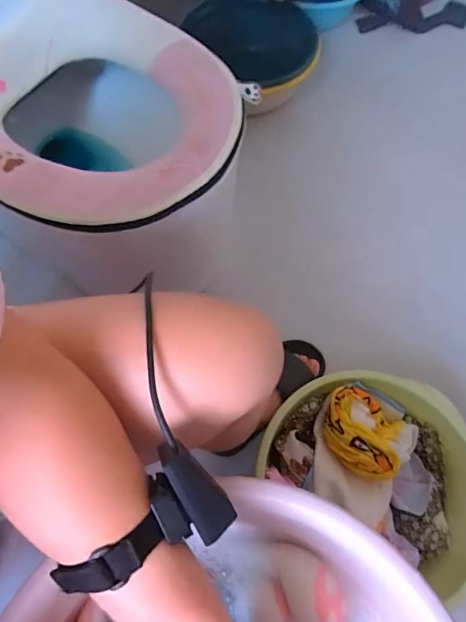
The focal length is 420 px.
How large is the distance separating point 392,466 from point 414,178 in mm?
977

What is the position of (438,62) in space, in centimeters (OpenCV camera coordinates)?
(61.8, -74.8, 125.9)

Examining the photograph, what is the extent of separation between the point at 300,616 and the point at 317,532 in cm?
7.7

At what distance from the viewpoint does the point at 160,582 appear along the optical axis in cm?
26.6

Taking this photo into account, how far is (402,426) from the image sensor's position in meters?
0.69

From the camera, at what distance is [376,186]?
131.9 centimetres

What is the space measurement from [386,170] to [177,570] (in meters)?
1.30

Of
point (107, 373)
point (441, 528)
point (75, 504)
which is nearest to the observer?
point (75, 504)

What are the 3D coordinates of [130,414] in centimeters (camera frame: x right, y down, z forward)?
(-7.5, 7.5, 30.6)

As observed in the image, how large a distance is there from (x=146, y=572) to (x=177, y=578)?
0.02 metres

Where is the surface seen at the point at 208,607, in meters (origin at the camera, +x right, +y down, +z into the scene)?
(-0.016, 0.196, 0.276)

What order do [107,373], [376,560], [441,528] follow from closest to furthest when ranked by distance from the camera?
1. [107,373]
2. [376,560]
3. [441,528]

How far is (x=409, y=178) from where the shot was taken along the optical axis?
128.5 cm

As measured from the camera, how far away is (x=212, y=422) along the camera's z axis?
1.055 ft

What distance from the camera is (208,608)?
0.28m

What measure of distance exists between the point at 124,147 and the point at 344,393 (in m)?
0.56

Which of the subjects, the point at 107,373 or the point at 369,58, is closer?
the point at 107,373

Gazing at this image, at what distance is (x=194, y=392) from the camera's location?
1.015 ft

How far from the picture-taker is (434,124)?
50.44 inches

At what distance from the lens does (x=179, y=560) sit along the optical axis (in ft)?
0.91

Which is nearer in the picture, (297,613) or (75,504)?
(75,504)

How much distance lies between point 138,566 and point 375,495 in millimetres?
480
